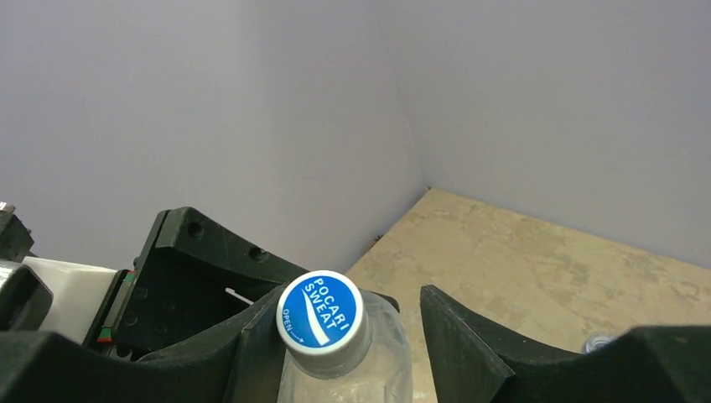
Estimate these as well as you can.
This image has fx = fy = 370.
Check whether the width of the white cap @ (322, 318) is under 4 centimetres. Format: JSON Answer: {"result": true}
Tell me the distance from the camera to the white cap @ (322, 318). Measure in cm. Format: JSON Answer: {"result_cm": 11.8}
